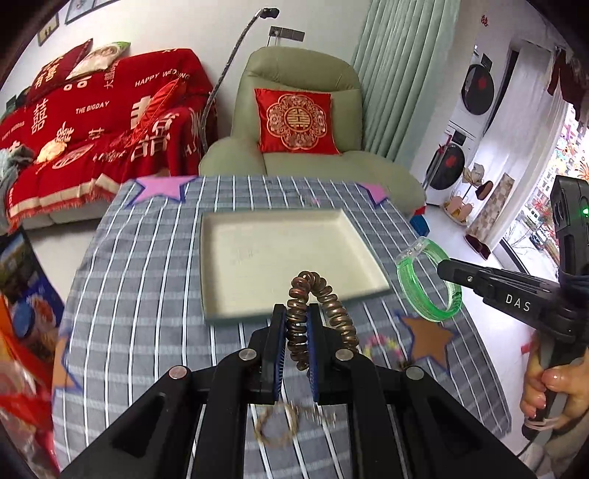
Input: Work out how far the spot at pixel (299, 112) is from the camera's viewpoint.
Output: Around 0.970 m.
Input: Is the spot at pixel (197, 251) nearer the camera than the spot at pixel (242, 107) is? (yes/no)
Output: Yes.
Input: How far is the spot at pixel (356, 296) from me, looking through this camera?
Output: Around 0.323 m.
Input: Please estimate how far the spot at pixel (356, 296) lies from the spot at pixel (299, 112).
Output: Around 0.994 m.
Input: Can you tell me which is farther away, the spot at pixel (363, 78) or the spot at pixel (345, 434)?
Output: The spot at pixel (363, 78).
Input: How far does the camera sit from the spot at pixel (380, 66)?
Output: Around 1.011 m.
Input: need distance the spot at pixel (380, 66) to the spot at pixel (363, 78)
Output: Around 0.190 m.
